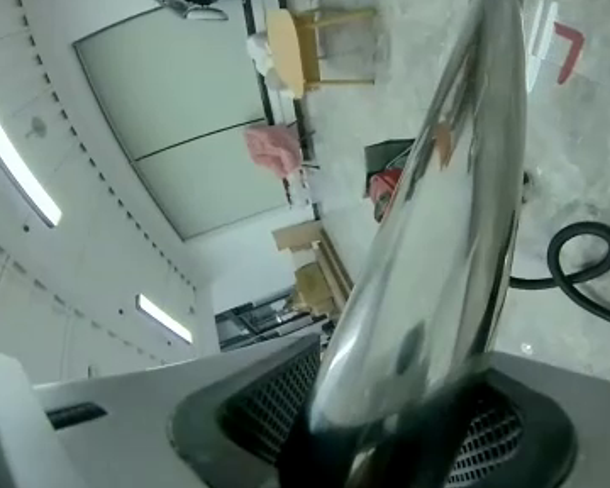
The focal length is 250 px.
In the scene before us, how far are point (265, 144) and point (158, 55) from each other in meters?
1.805

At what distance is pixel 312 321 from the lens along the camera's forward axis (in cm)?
871.3

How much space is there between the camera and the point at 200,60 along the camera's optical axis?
2727 millimetres

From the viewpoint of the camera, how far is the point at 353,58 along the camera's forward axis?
1.458m

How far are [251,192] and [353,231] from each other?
2205 mm

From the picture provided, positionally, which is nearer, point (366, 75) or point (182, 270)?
point (366, 75)

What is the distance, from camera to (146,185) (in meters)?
3.792

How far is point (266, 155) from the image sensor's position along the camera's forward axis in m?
3.706

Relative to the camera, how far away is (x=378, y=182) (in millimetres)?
800

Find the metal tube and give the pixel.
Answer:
(473,122)

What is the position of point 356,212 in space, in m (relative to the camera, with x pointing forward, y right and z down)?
(2.686, 0.546, -0.334)

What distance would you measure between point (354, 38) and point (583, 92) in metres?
1.422

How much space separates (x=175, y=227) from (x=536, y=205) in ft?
16.419

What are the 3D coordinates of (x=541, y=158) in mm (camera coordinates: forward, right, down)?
(539, 704, -252)

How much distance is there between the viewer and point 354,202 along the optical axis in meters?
2.589

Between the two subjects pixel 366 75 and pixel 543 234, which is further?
pixel 366 75

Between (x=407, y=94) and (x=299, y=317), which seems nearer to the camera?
(x=407, y=94)

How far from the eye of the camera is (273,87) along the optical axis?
267.6 centimetres
